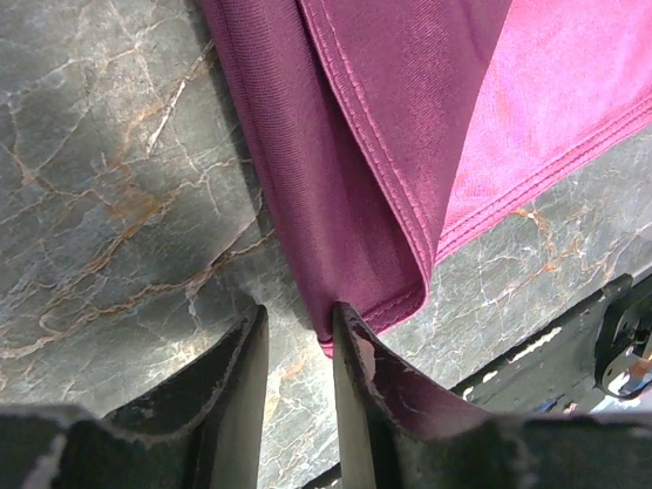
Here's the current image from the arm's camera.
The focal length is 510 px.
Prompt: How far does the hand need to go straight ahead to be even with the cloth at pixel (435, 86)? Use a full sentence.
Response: Ignoring sideways offset, the cloth at pixel (435, 86) is ahead of the fingertips along the tool axis by 50 mm.

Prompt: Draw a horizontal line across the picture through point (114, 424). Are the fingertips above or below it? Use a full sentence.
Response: In the picture, the fingertips are above point (114, 424).

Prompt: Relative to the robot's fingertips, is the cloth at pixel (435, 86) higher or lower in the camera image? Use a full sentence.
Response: In the camera image, the cloth at pixel (435, 86) appears higher than the robot's fingertips.

